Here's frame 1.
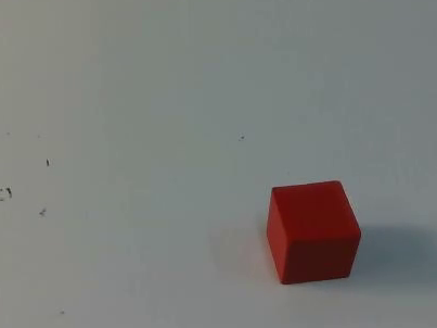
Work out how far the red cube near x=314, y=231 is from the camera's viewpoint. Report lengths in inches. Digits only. 17.0
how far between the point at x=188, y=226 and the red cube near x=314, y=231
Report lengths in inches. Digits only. 4.3
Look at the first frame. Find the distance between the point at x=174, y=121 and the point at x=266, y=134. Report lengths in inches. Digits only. 3.2
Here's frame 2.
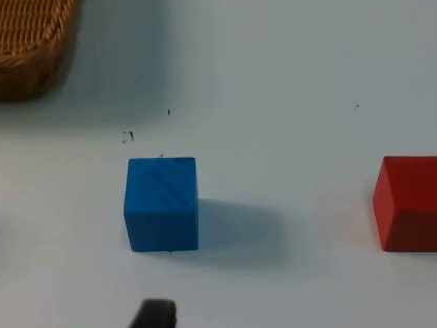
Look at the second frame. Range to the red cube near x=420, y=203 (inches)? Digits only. 16.7
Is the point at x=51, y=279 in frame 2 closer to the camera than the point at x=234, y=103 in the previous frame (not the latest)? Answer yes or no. yes
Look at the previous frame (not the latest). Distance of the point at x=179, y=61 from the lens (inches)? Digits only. 25.4
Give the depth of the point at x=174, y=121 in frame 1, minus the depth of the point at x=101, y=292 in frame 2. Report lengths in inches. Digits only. 5.7
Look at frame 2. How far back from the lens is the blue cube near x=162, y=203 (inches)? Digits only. 16.8
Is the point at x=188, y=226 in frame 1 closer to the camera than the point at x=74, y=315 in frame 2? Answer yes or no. no
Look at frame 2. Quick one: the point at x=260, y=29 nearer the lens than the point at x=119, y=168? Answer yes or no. no
